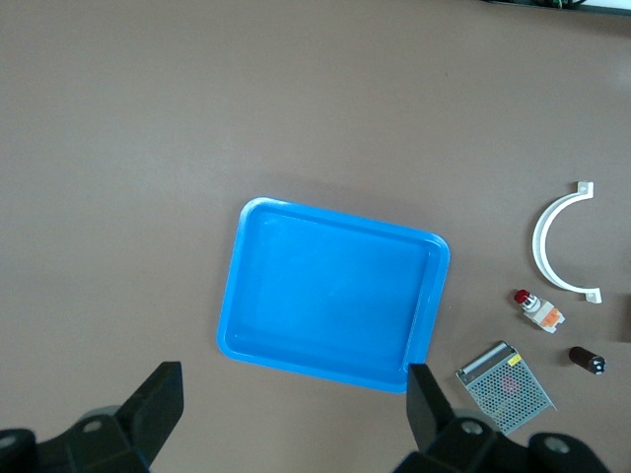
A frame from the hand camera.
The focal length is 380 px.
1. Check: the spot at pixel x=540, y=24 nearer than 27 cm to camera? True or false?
False
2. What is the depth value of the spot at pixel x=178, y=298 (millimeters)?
629 mm
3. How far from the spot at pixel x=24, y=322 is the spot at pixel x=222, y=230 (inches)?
14 in
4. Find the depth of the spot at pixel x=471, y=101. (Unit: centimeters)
61 cm
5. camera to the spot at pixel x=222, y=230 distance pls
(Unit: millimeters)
622 mm
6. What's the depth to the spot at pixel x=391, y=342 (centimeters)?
64 cm
